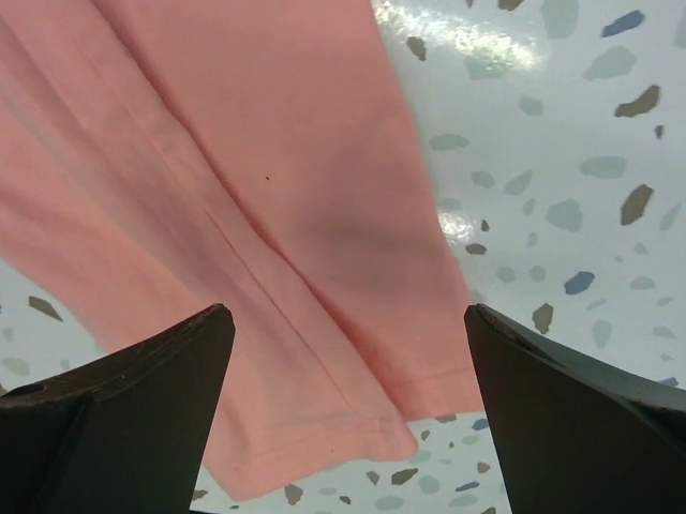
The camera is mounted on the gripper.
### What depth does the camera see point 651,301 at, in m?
The depth is 0.22m.

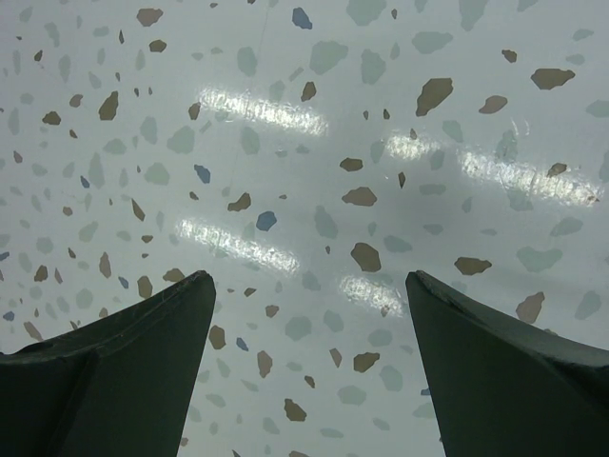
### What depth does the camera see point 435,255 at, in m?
The depth is 0.22m.

